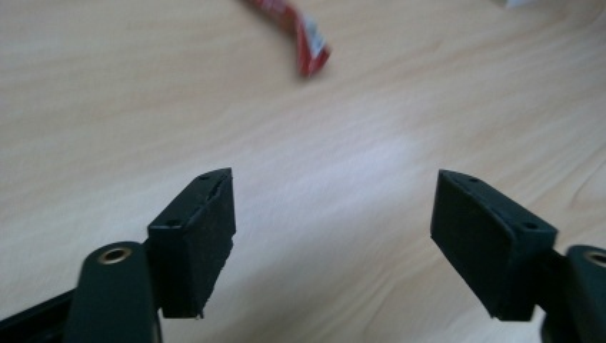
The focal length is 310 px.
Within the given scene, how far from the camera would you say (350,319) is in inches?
4.83

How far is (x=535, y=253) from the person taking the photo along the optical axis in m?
0.067

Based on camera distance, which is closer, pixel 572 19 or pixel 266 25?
pixel 266 25

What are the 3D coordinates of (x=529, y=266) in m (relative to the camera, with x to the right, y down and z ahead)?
(0.050, 0.021, 0.067)

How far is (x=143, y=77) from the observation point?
0.181m

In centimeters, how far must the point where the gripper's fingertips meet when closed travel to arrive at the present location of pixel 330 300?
4.7

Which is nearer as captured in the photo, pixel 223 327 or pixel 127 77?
pixel 223 327

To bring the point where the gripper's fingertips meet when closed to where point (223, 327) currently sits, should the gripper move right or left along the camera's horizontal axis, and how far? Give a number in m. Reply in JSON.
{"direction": "left", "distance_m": 0.040}

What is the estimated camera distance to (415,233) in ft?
0.469

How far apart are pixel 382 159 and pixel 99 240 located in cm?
13.7

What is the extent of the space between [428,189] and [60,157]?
182 mm

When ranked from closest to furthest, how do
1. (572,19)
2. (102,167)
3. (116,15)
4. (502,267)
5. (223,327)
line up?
(502,267) → (223,327) → (102,167) → (116,15) → (572,19)

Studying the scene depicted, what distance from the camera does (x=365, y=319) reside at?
123mm

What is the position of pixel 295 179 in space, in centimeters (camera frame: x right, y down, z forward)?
(-0.4, 0.4, 15.3)

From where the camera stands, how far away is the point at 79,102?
168mm

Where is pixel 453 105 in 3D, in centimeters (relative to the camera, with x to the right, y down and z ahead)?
(9.1, -4.0, 18.7)

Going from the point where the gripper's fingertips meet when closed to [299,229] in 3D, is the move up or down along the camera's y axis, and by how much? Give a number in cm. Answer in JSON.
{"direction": "down", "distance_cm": 1.9}

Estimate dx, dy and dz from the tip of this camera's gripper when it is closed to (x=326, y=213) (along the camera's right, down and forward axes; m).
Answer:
(0.001, 0.012, 0.032)

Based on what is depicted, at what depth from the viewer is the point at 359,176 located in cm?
15.7

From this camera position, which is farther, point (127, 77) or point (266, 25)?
point (266, 25)

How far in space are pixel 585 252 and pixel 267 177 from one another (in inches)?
4.62

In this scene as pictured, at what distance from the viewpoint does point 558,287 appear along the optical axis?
6.3 centimetres

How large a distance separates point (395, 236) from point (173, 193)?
4.11 inches

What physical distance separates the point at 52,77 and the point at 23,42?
0.040 metres

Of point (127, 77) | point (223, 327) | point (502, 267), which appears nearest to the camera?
point (502, 267)

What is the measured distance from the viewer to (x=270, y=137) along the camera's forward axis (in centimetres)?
16.5

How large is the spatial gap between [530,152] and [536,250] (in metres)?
0.134
